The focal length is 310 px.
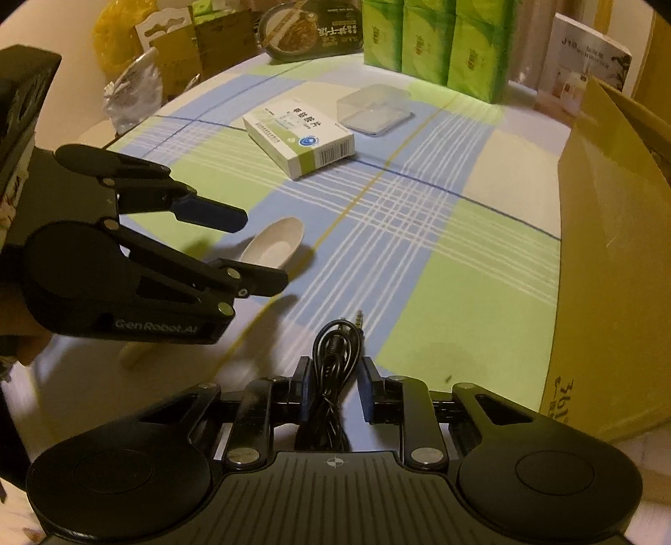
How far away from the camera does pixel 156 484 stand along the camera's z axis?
4.0cm

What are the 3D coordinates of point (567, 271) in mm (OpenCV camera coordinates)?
(172, -14, 184)

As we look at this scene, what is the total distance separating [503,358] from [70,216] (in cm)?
23.6

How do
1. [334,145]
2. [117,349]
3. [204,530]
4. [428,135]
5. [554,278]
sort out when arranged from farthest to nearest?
1. [428,135]
2. [334,145]
3. [554,278]
4. [117,349]
5. [204,530]

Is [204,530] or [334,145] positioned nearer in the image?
[204,530]

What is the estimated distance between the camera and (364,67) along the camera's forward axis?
0.446 meters

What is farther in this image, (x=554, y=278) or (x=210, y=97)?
(x=210, y=97)

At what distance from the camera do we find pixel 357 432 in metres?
0.146

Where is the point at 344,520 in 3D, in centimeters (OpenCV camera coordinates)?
(0.2, 3.5, 3.8)

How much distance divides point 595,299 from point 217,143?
1.247 ft

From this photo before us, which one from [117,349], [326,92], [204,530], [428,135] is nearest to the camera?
[204,530]

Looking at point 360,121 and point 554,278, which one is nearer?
point 554,278

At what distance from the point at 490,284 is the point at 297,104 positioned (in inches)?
10.81

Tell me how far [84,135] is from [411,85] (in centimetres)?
160.5

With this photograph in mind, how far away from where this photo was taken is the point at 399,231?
0.758 feet

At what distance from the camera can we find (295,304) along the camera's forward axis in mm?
196

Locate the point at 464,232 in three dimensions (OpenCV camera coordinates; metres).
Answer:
(0.102, -0.045, 0.229)

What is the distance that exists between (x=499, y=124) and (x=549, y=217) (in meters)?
0.180

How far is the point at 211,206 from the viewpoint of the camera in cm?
18.0

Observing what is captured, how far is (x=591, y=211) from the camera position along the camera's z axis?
0.160 meters

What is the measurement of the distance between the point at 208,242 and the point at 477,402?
8.52 inches

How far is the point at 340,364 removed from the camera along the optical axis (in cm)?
15.4

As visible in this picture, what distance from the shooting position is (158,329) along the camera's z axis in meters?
0.105
